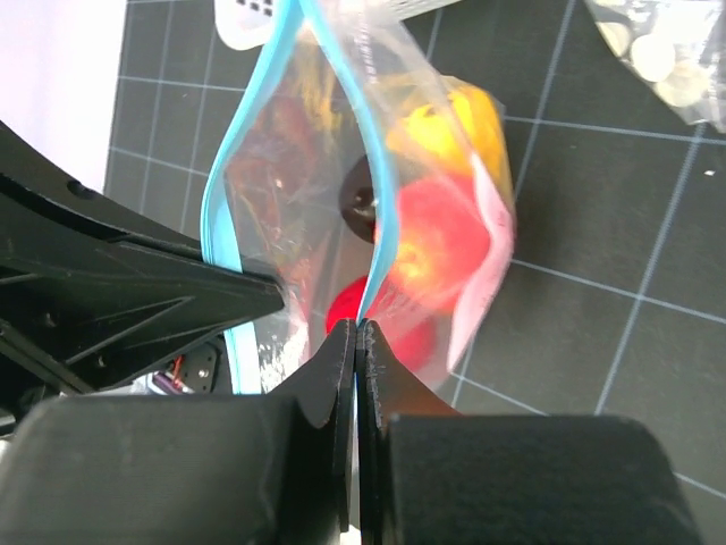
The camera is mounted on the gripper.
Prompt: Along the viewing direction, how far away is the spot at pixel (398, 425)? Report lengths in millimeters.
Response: Its depth is about 34 mm.

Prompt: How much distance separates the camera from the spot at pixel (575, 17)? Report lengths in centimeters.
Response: Depth: 32.5 cm.

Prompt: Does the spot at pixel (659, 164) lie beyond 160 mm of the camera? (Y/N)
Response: Y

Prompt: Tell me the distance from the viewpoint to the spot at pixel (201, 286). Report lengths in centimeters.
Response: Depth: 16.1 cm.

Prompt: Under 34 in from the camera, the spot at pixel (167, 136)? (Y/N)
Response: Y

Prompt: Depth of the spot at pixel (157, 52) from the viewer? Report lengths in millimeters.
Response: I'd say 621 mm.

